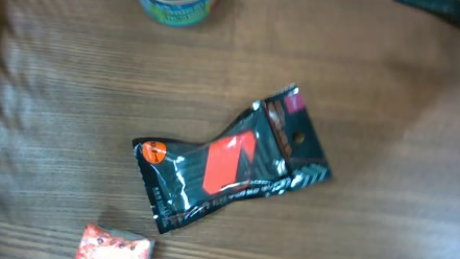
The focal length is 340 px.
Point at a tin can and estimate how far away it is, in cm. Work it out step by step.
Location: (179, 7)
Opposite edges: (144, 8), (211, 8)
Apparent span = 211 − 144 = 67 px
Physical span ≈ 5.8 cm
Depth = focal length × physical span / apparent span = 340 × 5.8 / 67 = 29.4 cm
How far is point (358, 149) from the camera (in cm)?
29.1
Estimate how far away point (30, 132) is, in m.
0.285
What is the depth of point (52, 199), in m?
0.277
